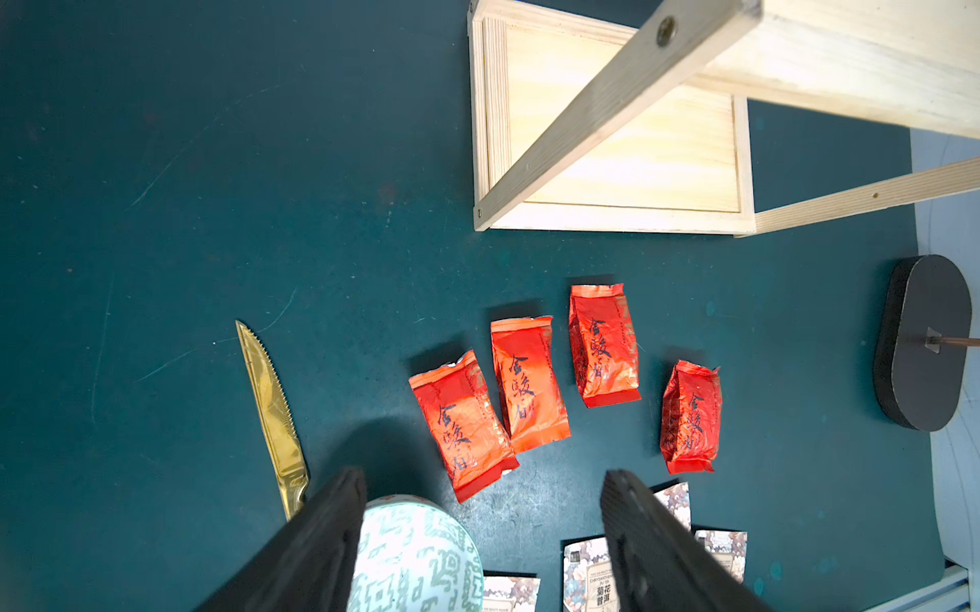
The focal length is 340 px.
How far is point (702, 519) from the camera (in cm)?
35.2
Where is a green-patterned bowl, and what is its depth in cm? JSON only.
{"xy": [416, 568], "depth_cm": 25.8}
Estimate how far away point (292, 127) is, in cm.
25.8
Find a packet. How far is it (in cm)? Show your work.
Pixel: (600, 324)
Edges: (571, 348), (635, 339)
Span in the image = sqrt((635 - 571)^2 + (348 - 339)^2) = 65 px
Real span ≈ 5.8 cm
Distance from the camera = focal length * real span / span in the image = 340 * 5.8 / 65 = 30.3 cm
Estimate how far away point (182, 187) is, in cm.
23.6
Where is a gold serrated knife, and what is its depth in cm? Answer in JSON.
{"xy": [270, 398], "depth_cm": 24.4}
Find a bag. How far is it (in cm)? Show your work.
Pixel: (532, 404)
Edges: (499, 388), (556, 379)
Span in the image = sqrt((556 - 499)^2 + (388 - 379)^2) = 58 px
Real span ≈ 4.8 cm
Distance from the camera = focal length * real span / span in the image = 340 * 4.8 / 58 = 28.1 cm
